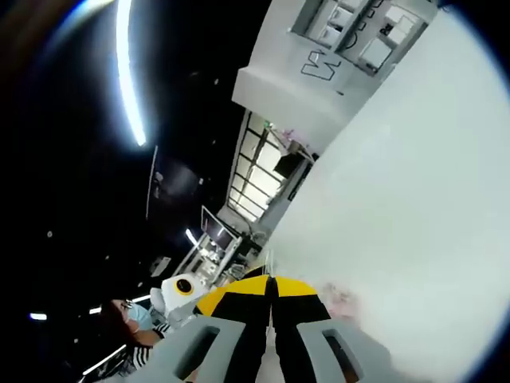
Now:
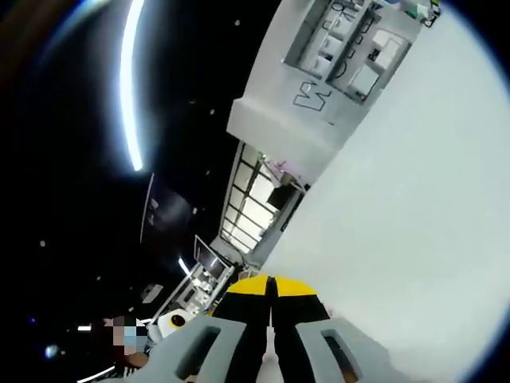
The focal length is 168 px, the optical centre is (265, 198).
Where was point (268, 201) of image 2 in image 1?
[275, 169]
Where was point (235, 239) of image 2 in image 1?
[242, 208]
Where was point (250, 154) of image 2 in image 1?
[257, 122]
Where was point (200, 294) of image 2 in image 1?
[207, 263]
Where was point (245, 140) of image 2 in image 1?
[251, 108]
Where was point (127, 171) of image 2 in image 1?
[131, 147]
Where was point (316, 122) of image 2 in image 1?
[325, 91]
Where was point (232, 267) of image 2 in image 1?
[239, 238]
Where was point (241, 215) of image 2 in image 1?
[248, 183]
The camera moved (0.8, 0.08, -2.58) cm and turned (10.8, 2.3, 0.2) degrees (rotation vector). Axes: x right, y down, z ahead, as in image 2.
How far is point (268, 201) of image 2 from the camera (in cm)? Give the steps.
In image 1: (275, 169)
Lens distortion: small
Without the rotation = (275, 169) rotated by (-10.8, -2.3, -0.2) degrees = (268, 201)
Shift in x = 268 − 268 = 0 px, too small to triangulate
Estimated depth ≈ 419.0 cm
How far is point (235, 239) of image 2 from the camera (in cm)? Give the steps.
In image 1: (242, 208)
Lens distortion: small
Without the rotation = (242, 208) rotated by (-10.8, -2.3, -0.2) degrees = (234, 241)
Shift in y = 241 − 239 = 2 px, too small to triangulate
Estimated depth ≈ 603.6 cm
